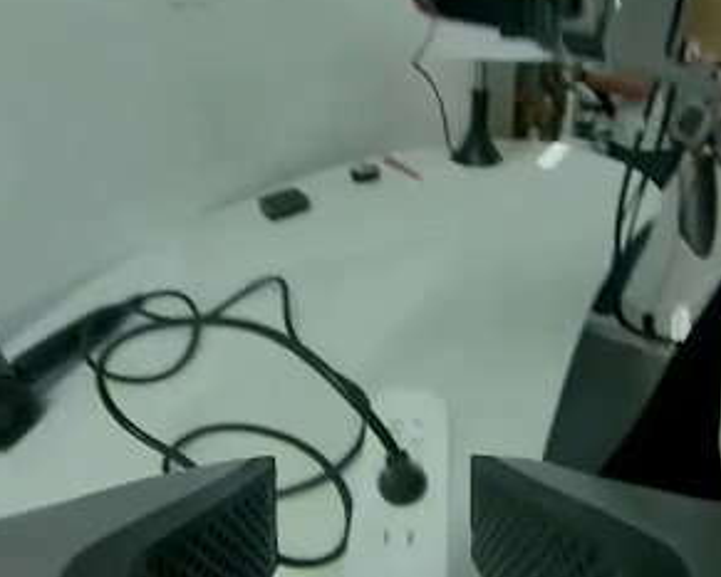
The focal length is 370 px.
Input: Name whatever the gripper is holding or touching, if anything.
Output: Nothing; the jaws are open and empty.
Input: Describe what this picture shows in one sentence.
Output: A gripper's two open jaws are over a white table where a black cord is plugged into a white power strip, with a few small dark objects and a black stand farther back.
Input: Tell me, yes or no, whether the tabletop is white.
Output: Yes, it's white.
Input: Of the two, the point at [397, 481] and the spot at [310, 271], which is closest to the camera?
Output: The point at [397, 481].
